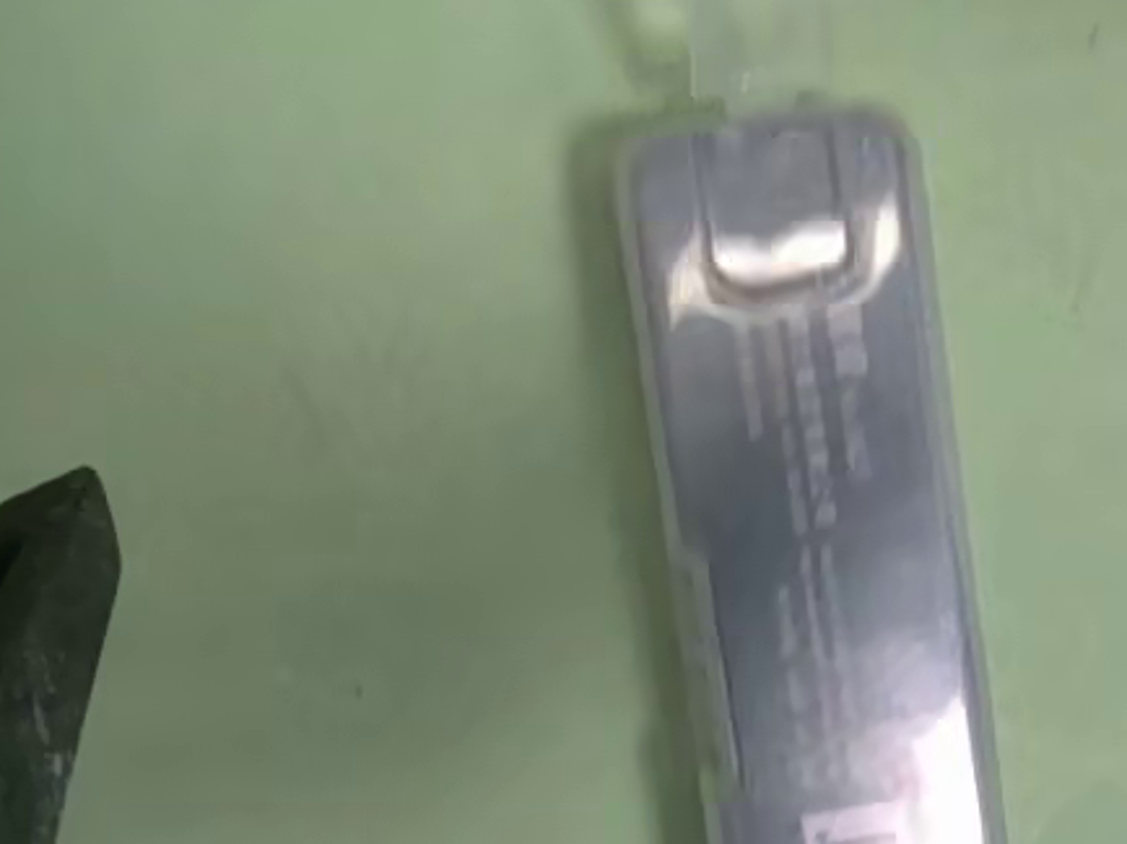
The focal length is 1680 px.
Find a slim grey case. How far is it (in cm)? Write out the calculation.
Pixel: (772, 201)
Edges: (687, 654), (972, 614)
Span in pixels = √((972 - 687)² + (654 - 614)²) = 288 px
Actual span ≈ 3.4 cm
Distance = focal length × actual span / span in pixels = 1680 × 3.4 / 288 = 19.8 cm
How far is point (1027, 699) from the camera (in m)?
0.213
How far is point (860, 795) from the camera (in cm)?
19.8
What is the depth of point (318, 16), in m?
0.203
